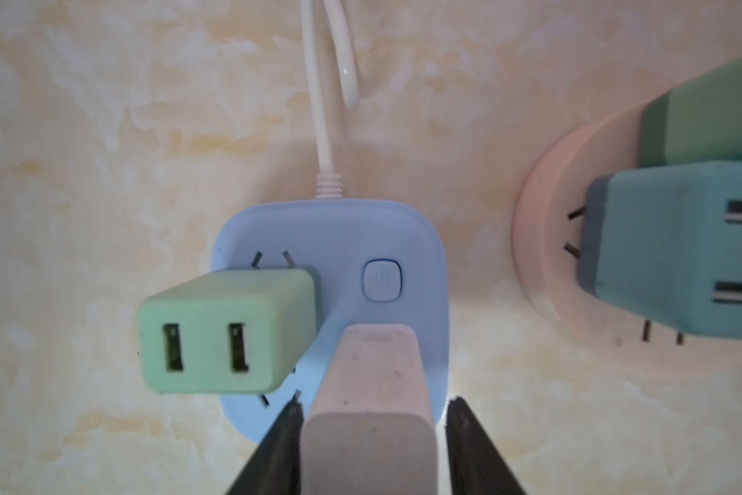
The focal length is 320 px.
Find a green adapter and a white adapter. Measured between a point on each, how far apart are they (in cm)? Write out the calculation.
Green adapter: at (227, 330), depth ≈ 8.3 cm
White adapter: at (351, 471), depth ≈ 6.9 cm
Difference in the image plane ≈ 4.1 cm
Depth difference = 8.3 - 6.9 = 1.4 cm
Total distance = sqrt(difference in the image plane^2 + depth difference^2) = sqrt(4.1^2 + 1.4^2) = 4.3 cm
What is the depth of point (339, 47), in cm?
14.3
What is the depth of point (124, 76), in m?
0.156
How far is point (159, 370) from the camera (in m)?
0.085
